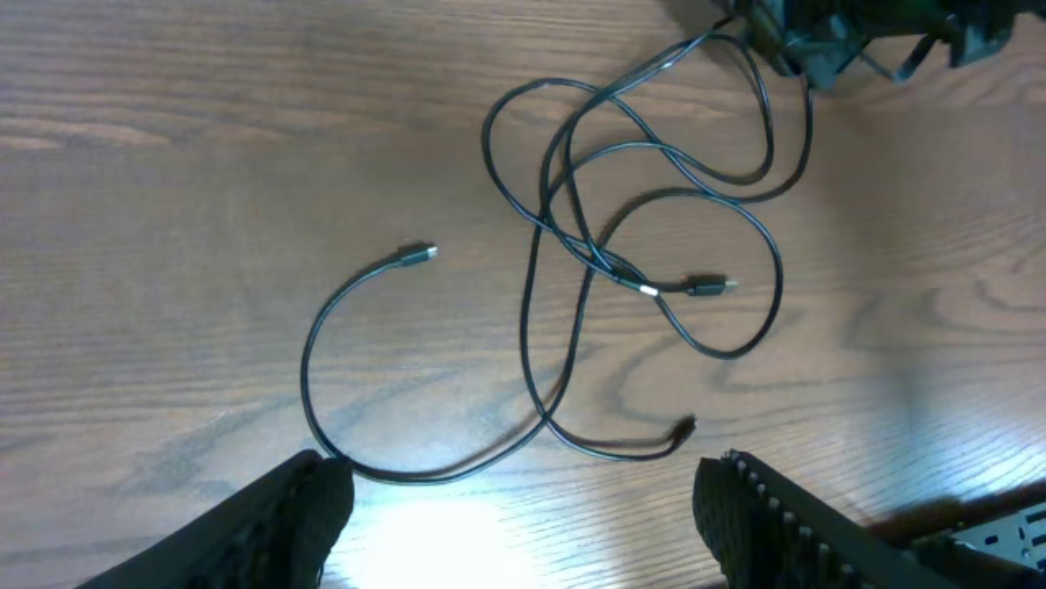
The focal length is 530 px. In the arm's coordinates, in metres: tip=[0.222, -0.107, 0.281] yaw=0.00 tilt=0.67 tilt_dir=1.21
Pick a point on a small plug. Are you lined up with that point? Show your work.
Small plug: pixel (706, 285)
Going straight down, the gripper lands at: (414, 405)
Gap right in the image ~ 0.230 m
Gap up in the image ~ 0.096 m
Image right, in the arm's axes = (cos(yaw), sin(yaw)) = (cos(0.00), sin(0.00)) = (1.000, 0.000)
Image up, in the arm's axes = (-sin(yaw), cos(yaw)) = (0.000, 1.000)
Move = gap right * image right + gap up * image up = 0.230 * (1.000, 0.000) + 0.096 * (0.000, 1.000) = (0.230, 0.096) m
Target = tip + move = (0.222, -0.107) + (0.230, 0.096) = (0.452, -0.011) m
Length of the move = sqrt(0.230**2 + 0.096**2) = 0.249 m
Lined up (within 0.02 m)? 0.249 >= 0.02, so no
